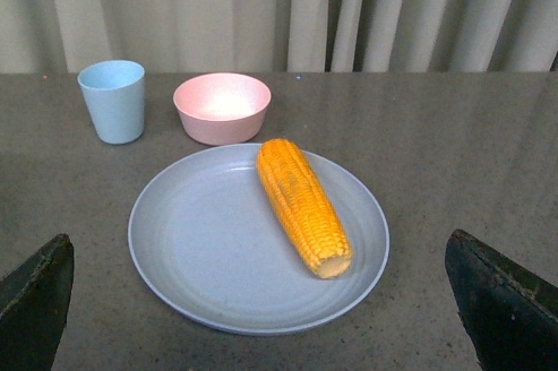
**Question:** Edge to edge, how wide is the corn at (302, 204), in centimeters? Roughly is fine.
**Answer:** 5 centimeters

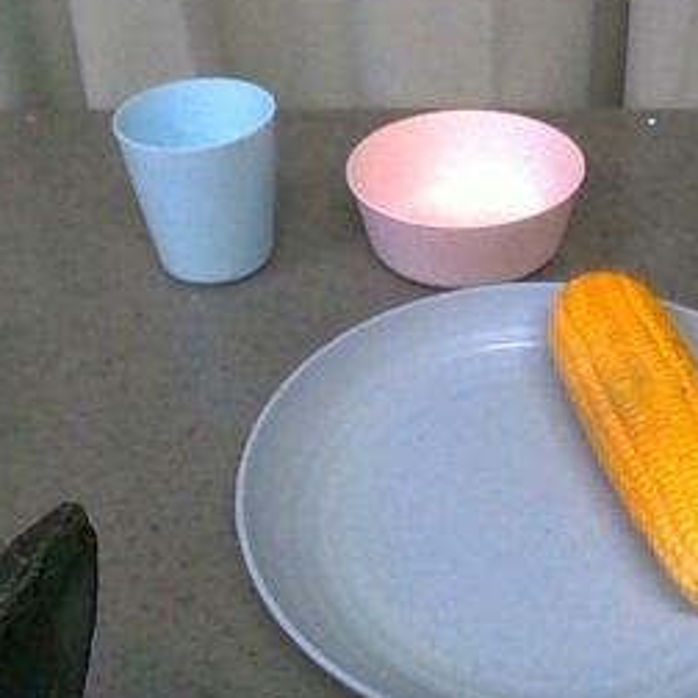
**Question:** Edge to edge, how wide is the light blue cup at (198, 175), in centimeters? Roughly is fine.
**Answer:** 7 centimeters

